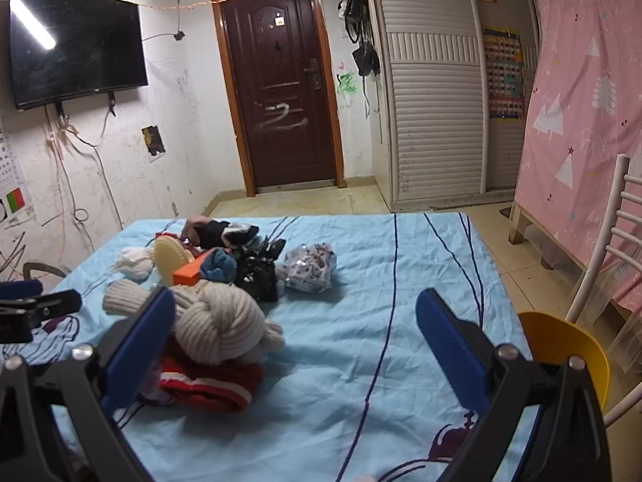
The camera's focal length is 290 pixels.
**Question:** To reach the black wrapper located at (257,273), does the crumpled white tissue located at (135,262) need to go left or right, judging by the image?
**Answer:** right

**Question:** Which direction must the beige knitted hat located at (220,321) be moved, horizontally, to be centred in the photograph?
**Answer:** right

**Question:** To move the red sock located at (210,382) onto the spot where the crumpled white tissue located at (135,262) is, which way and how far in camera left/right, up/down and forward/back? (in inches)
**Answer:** left: 6.0 inches, up: 1.8 inches, forward: 6.9 inches

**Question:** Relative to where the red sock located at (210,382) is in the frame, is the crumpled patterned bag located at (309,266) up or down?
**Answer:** up

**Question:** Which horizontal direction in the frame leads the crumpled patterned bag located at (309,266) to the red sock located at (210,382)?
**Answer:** left

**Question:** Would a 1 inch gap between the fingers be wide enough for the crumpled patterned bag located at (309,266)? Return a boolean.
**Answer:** false

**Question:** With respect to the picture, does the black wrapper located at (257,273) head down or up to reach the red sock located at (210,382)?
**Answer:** down

